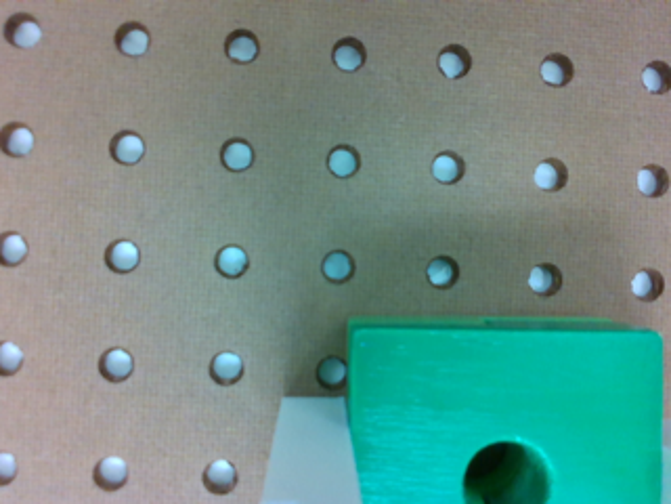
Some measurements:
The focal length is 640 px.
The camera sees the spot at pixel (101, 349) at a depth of 15 cm.
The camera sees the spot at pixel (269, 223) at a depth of 15 cm.
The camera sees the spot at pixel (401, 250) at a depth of 15 cm.
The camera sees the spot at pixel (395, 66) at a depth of 15 cm.
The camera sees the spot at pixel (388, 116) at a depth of 15 cm.
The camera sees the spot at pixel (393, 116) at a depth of 15 cm.
